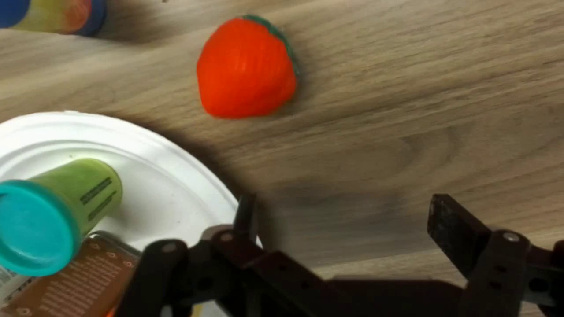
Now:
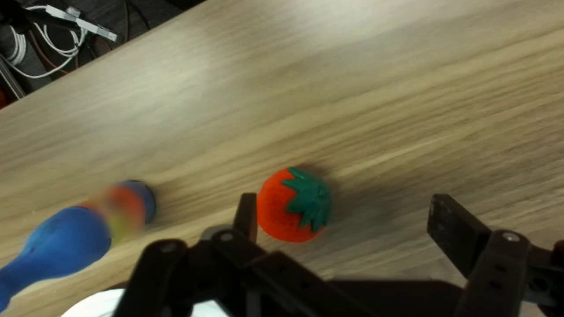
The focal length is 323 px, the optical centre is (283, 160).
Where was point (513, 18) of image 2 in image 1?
out of view
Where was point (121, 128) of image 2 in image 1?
out of view
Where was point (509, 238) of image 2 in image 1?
on the gripper
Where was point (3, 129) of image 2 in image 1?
out of view
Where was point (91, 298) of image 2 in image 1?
[10, 123]
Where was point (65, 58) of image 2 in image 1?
out of view
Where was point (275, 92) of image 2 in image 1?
out of view
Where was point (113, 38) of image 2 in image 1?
out of view
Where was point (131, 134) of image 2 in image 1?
out of view
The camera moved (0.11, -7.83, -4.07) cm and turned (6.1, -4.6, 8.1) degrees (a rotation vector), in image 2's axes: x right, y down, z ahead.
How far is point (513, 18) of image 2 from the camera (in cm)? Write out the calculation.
Same point in image 1: out of view, so can't triangulate
Estimated depth ≈ 17.6 cm
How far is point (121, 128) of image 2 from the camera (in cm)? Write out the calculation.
Same point in image 1: out of view, so can't triangulate
Estimated depth ≈ 21.7 cm
